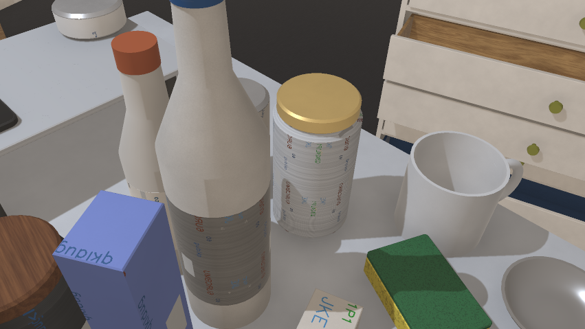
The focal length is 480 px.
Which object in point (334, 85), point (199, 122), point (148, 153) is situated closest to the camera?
point (199, 122)

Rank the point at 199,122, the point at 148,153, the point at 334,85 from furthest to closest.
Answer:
the point at 334,85
the point at 148,153
the point at 199,122

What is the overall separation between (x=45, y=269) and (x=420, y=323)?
11.24 inches

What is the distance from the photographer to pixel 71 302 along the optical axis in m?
0.319

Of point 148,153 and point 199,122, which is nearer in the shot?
point 199,122

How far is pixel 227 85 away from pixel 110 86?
297 mm

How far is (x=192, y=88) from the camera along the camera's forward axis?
0.891 feet

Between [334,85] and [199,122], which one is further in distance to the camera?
[334,85]

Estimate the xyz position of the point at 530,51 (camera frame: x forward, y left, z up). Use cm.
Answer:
(121.3, -60.2, 28.6)

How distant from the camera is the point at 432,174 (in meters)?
0.523

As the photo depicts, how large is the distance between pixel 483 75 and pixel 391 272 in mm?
823

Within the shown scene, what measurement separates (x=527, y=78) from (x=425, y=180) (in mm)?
780

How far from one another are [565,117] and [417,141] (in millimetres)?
790

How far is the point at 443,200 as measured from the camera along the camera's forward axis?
1.411ft

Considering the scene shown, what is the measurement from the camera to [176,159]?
290 mm

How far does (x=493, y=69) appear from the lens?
108.9 centimetres

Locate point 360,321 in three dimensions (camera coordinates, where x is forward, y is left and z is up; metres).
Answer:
(0.426, -0.061, -0.141)

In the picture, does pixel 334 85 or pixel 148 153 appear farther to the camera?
pixel 334 85

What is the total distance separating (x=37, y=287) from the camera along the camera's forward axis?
0.289 meters

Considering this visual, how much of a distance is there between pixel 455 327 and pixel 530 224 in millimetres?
188

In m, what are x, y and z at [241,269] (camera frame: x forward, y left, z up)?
(0.361, 0.039, -0.080)

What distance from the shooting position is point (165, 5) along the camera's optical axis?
2.483 m

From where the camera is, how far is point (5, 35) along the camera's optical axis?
2152 mm
